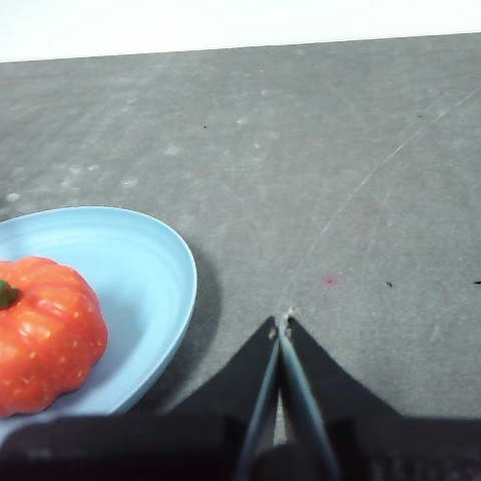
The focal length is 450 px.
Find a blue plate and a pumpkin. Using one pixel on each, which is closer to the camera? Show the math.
Blue plate: pixel (158, 262), depth: about 30.2 cm
Pumpkin: pixel (22, 335), depth: about 20.0 cm
Depths: 20.0 < 30.2
Closer to the camera: pumpkin
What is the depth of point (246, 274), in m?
0.300
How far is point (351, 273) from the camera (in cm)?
29.2
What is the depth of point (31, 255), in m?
0.318
